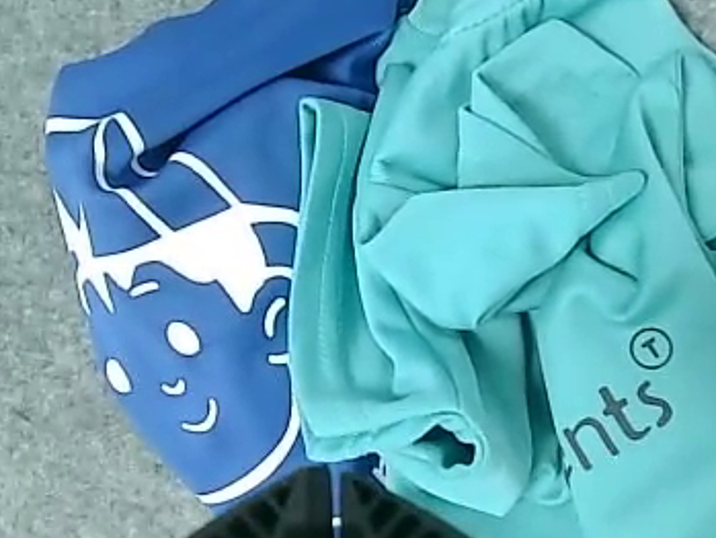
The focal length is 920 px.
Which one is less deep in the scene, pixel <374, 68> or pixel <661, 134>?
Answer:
pixel <661, 134>
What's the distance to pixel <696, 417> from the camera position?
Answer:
9.7 inches
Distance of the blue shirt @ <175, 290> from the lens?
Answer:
10.5 inches
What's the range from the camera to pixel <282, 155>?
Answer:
10.8 inches
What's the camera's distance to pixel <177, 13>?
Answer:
13.7 inches
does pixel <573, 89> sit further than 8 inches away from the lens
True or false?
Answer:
true
